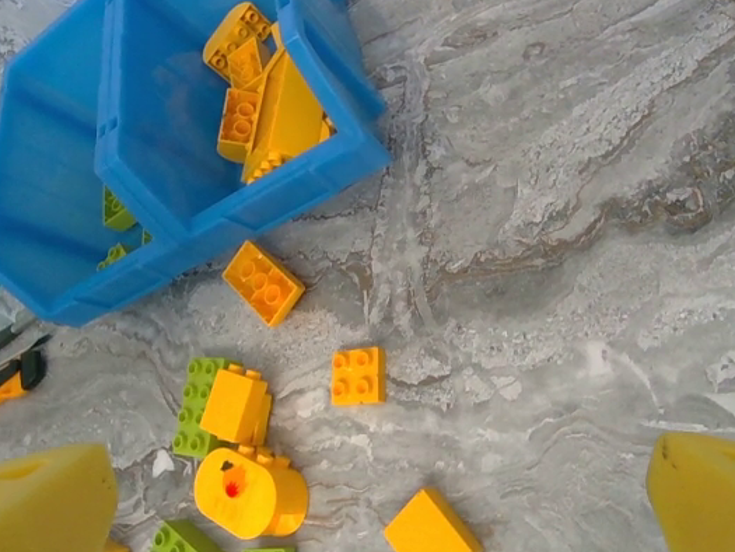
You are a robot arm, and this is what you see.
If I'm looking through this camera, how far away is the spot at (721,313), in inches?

About 9.5 in from the camera.

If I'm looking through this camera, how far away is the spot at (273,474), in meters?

Estimated at 0.308 m.

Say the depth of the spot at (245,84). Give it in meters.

It's about 0.445 m away.

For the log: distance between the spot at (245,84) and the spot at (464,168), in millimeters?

It comes to 214 mm.

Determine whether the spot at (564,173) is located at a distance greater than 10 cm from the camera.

Yes.

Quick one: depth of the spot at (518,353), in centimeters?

Somewhere near 28.5 cm.

